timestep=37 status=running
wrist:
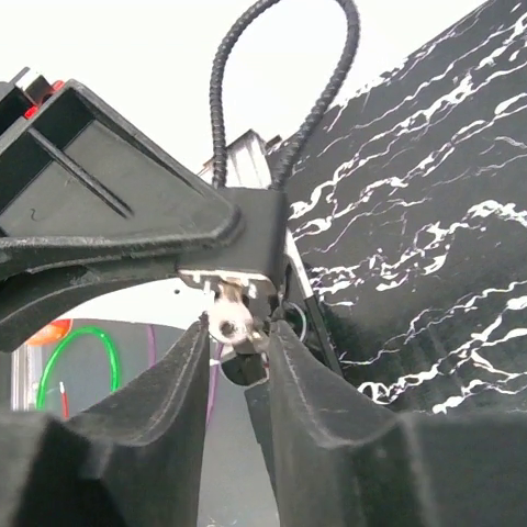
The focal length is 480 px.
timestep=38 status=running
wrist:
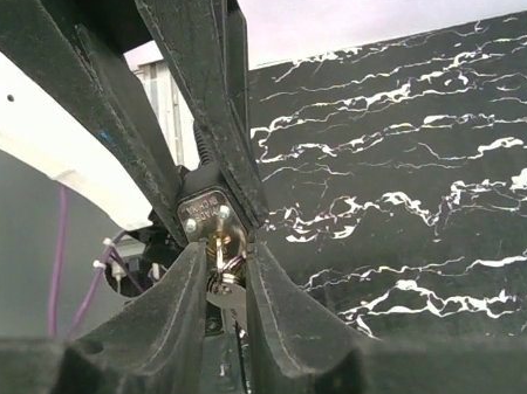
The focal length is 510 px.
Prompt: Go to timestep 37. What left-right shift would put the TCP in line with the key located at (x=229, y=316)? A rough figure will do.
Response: Left by 3 mm.

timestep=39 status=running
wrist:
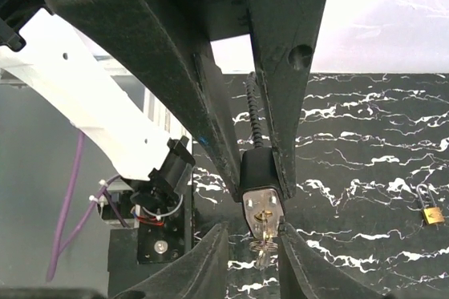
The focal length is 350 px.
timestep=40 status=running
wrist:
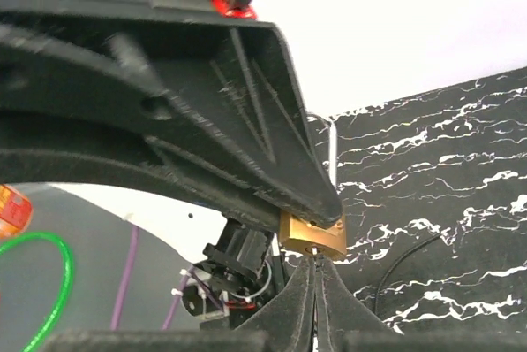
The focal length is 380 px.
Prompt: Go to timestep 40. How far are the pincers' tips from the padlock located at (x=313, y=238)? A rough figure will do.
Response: 11 mm.

